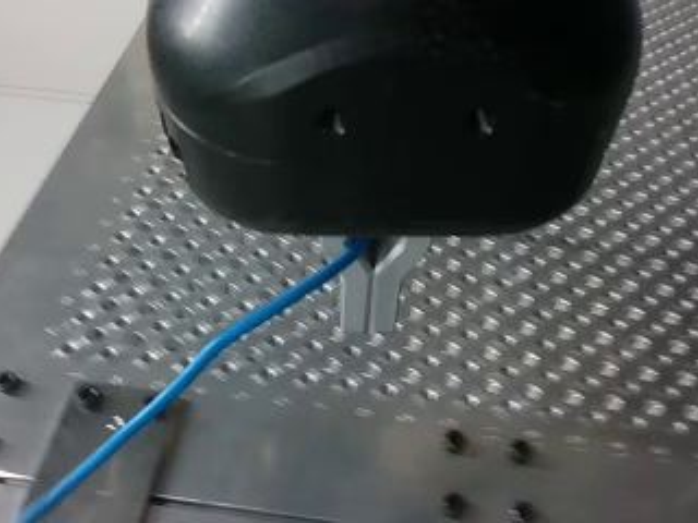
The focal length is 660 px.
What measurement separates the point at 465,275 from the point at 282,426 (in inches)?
5.56

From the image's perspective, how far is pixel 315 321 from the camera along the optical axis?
349 millimetres

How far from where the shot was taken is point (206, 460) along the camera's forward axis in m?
0.291

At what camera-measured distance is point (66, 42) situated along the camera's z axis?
1.450 metres

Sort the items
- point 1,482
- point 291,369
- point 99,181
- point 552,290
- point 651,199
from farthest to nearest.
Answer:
point 651,199
point 99,181
point 552,290
point 291,369
point 1,482

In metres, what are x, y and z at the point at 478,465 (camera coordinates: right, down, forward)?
(0.059, 0.093, 0.302)

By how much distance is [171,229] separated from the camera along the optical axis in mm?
386

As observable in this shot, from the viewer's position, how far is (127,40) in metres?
1.429

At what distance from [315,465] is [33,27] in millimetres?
1446

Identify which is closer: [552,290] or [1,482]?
[1,482]

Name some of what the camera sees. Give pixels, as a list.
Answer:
- blue cable (267, 314)

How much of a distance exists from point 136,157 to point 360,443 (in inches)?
9.51

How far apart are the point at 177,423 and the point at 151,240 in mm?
122

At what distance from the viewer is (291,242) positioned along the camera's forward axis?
0.387m

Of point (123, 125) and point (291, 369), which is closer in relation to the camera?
point (291, 369)

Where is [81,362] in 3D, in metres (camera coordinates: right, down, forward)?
(-0.131, 0.050, 0.319)

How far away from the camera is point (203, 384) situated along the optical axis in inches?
12.47

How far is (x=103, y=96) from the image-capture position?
0.468 m
